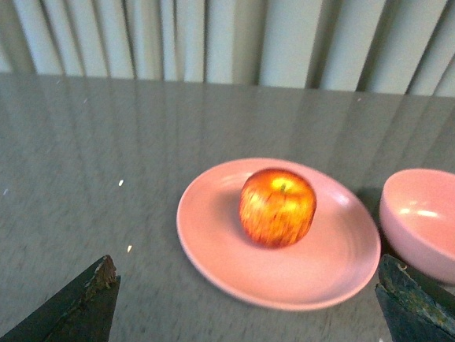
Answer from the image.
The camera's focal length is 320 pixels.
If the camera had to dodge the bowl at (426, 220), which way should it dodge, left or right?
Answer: Left.
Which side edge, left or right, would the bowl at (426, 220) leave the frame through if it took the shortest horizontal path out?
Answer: Right.
